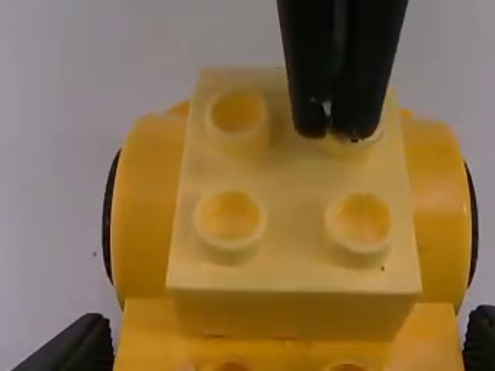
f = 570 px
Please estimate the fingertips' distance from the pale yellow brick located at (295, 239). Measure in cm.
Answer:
3.1 cm
